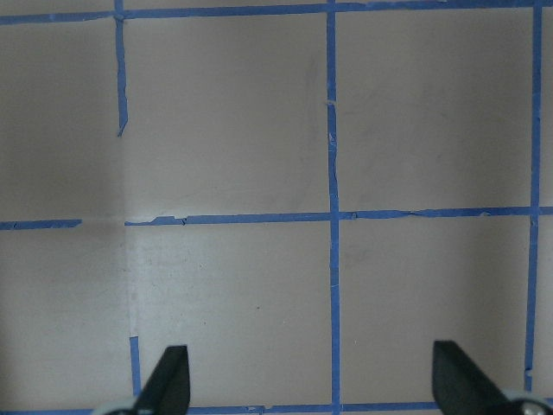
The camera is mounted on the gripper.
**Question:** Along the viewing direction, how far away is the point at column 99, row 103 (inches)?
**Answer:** 18.5 inches

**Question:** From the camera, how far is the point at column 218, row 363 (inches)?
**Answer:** 19.5 inches

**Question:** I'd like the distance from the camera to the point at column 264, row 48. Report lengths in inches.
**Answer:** 18.2 inches

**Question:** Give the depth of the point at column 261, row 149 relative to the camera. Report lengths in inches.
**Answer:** 18.6 inches

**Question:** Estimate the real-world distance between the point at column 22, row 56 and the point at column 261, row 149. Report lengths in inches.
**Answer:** 11.7 inches

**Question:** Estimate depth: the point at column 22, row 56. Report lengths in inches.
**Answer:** 18.3 inches

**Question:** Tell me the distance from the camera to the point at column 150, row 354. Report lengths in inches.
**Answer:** 19.5 inches

